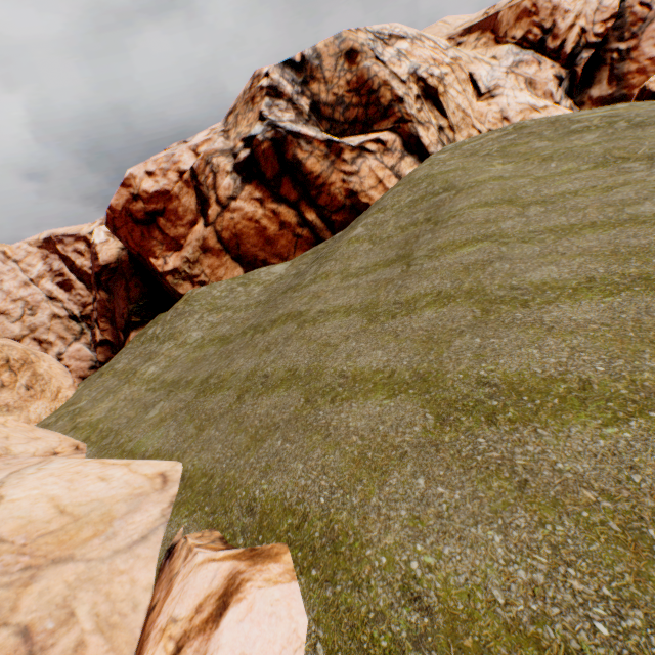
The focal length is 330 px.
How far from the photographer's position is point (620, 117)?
1590cm

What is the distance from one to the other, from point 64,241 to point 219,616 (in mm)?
55334

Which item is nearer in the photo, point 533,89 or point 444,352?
point 444,352

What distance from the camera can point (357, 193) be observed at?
23.0 m

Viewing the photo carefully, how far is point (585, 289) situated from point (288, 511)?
6578mm

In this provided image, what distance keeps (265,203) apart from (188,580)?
2332 centimetres

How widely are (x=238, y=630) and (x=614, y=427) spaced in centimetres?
469

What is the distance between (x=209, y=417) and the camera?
9.37m

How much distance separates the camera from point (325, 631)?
10.6 ft

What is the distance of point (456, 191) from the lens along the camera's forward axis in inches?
594

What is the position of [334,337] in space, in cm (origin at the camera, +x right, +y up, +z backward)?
(19, -27, -923)

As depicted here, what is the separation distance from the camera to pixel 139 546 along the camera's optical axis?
5777mm

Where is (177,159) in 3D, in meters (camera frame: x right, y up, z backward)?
(-11.93, 13.40, -26.06)

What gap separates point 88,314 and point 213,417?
47.6 metres

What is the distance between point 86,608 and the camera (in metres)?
4.71

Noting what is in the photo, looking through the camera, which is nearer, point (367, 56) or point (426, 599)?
point (426, 599)

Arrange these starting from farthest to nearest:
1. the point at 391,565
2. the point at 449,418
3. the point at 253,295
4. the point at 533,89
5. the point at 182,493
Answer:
the point at 533,89, the point at 253,295, the point at 182,493, the point at 449,418, the point at 391,565

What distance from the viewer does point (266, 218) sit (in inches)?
939

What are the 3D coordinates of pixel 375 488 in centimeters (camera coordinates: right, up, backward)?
(64, -218, -442)

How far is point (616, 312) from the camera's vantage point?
5.35m

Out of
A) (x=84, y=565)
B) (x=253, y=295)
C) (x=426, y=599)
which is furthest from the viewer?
(x=253, y=295)

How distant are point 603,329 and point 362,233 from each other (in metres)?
12.8

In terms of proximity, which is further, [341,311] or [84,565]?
[341,311]
